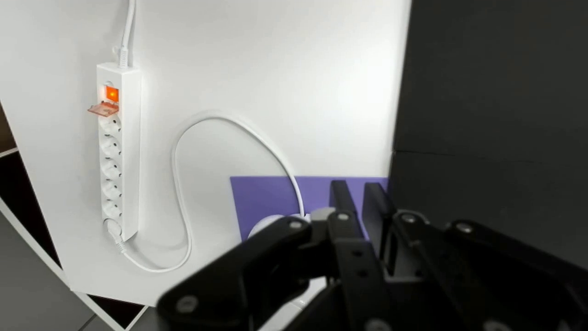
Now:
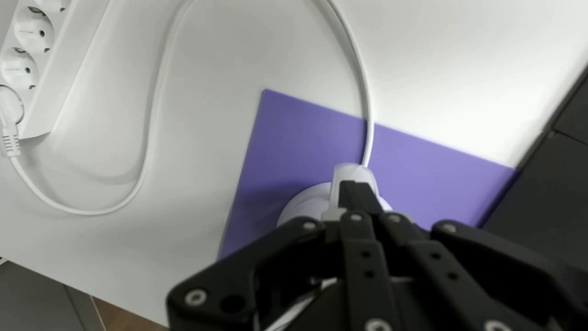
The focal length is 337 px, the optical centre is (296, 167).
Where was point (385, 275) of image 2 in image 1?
on the gripper
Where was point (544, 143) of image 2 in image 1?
[394, 159]
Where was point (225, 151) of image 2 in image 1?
[225, 215]
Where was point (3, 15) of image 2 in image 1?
[96, 180]
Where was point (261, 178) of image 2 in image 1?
[250, 224]
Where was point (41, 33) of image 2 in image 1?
[115, 186]
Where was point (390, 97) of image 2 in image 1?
[296, 160]
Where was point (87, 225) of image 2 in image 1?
[173, 275]
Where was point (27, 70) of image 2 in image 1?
[116, 205]
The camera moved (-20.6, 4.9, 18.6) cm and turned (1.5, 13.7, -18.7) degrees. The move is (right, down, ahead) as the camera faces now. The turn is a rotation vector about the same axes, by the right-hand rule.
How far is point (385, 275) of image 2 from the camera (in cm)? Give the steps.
In image 1: it moves with the camera, so can't triangulate
Depth ≈ 8.9 cm
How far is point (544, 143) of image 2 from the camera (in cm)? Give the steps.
In image 1: (394, 159)
Lens distortion: small
Without the rotation = (394, 159) rotated by (-1.5, -13.7, 18.7) degrees = (308, 186)
Parallax in x = 308 − 544 = -236 px
Pixels from centre = 308 − 296 = 12 px
Depth = (focal length × move right − pixels from centre × move ahead) ÷ parallax = (337 × (-20.6) − 12 × 18.6) ÷ (-236) = (-6942.2 − 223.2) ÷ (-236) = -7165.4 ÷ (-236) = 30.4 cm
